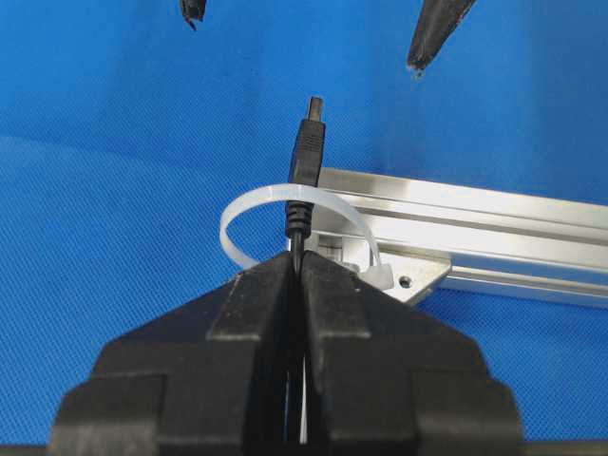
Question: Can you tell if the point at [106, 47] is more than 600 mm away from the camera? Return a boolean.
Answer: False

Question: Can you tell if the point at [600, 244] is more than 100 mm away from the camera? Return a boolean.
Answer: True

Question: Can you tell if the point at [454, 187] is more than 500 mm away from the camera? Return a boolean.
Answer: False

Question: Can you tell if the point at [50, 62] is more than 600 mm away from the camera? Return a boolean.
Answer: False

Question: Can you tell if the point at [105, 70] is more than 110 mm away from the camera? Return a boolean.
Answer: True

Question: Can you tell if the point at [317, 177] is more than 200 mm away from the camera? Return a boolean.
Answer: False

